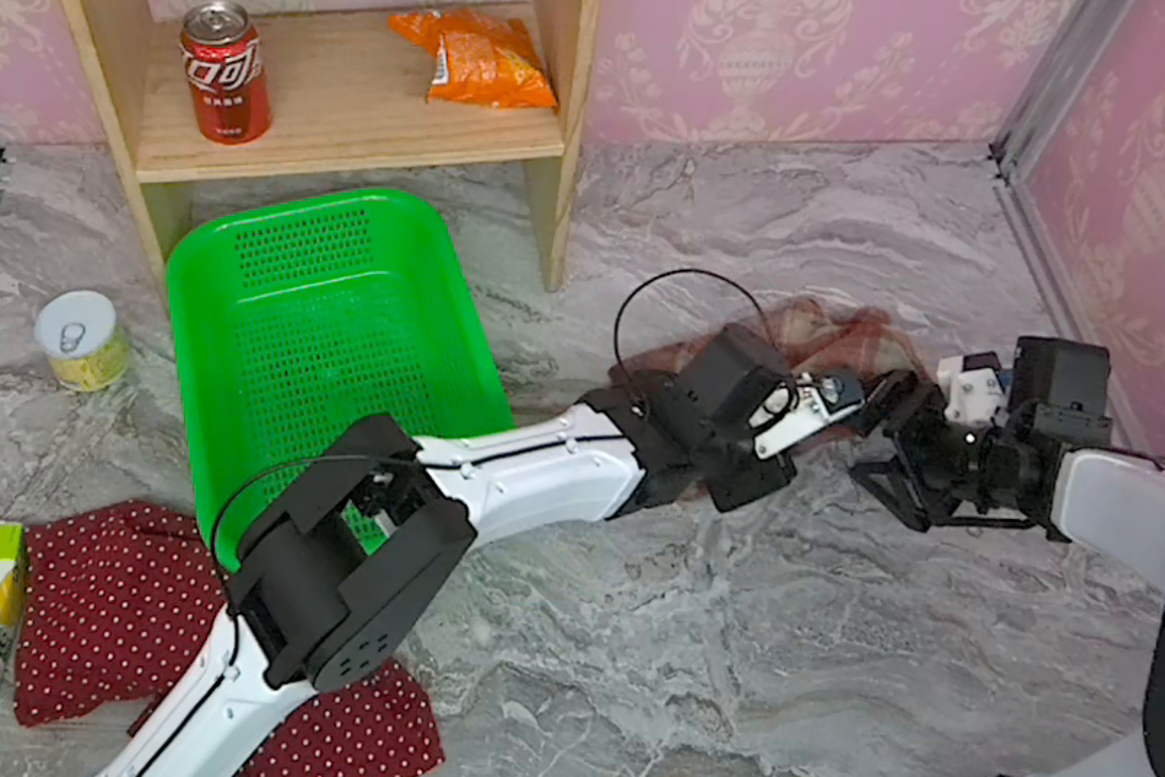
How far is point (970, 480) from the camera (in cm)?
80.0
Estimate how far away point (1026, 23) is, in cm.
113.5
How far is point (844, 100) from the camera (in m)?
1.214
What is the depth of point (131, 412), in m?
1.021
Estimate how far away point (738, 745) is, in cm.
82.8
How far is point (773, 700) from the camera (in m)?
0.850
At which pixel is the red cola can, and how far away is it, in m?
(222, 47), 0.859 m
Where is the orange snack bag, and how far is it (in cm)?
(480, 58), 91.9 cm
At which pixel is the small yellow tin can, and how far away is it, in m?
(83, 339), 1.003 m
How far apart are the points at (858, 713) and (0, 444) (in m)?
0.776
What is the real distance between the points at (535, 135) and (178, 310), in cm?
35.9
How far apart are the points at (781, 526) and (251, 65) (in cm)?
60.2
